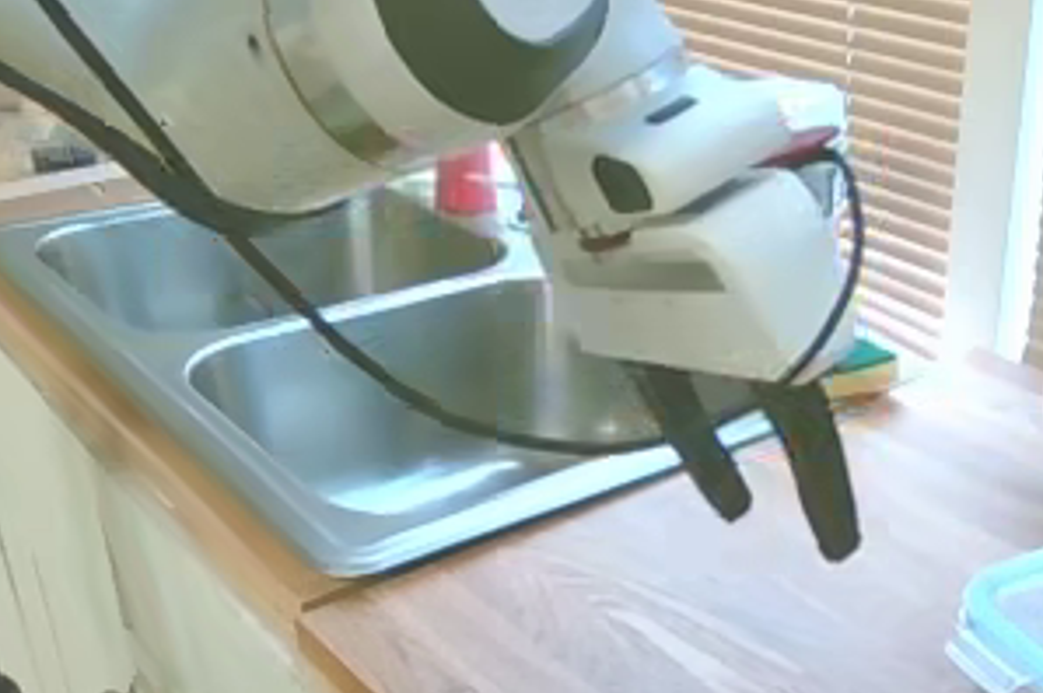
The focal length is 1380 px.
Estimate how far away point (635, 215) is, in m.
0.524
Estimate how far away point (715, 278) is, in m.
0.540
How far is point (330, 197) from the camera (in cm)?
49.9
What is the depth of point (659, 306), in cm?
59.0
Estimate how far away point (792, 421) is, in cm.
57.5
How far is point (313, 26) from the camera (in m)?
0.438
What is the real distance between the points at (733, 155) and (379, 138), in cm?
12.7
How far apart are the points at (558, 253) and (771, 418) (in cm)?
14.3
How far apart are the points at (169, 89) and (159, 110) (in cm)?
0.8
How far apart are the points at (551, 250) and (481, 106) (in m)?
0.203
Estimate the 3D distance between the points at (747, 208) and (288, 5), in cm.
17.1
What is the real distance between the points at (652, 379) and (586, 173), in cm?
14.8
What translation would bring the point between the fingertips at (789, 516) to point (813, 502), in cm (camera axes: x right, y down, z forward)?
0.8, -0.6, -5.7
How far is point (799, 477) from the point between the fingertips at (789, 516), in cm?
6.3
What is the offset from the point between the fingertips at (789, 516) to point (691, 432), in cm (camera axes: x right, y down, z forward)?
-4.7, -4.1, 1.1
